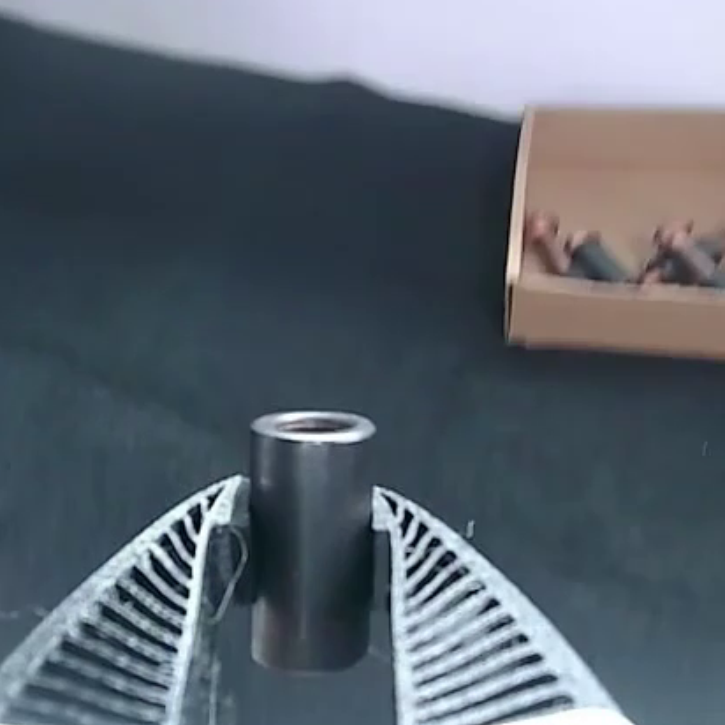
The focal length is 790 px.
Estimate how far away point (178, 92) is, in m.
0.583
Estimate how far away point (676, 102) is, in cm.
46.6
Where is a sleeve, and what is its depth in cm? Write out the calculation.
Position in the image: (312, 571)
Edges: (312, 410), (312, 671)
Span in pixels = 671 - 410 = 261 px
Physical span ≈ 4.0 cm
Depth = focal length · physical span / span in pixels = 790 · 4.0 / 261 = 12.1 cm
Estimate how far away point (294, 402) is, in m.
0.390
